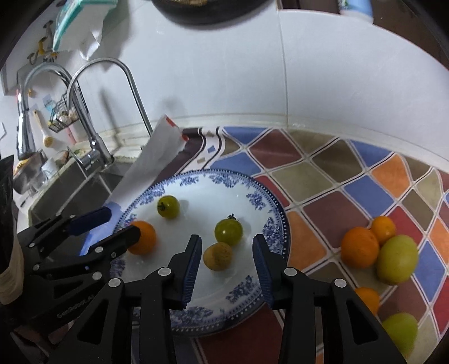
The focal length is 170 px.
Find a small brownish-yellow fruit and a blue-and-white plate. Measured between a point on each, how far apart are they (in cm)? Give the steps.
Small brownish-yellow fruit: at (217, 257), depth ≈ 14.4 cm
Blue-and-white plate: at (225, 297), depth ≈ 12.9 cm
Offset across the image ≈ 3.4 cm
Depth offset = 14.4 - 12.9 = 1.5 cm
Straight-line distance = √(offset across the image² + depth offset²) = √(3.4² + 1.5²) = 3.7 cm
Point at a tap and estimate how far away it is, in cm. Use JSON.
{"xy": [98, 152], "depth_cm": 39.3}
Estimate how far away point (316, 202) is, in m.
0.195
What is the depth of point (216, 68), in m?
0.239
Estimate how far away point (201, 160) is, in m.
0.304
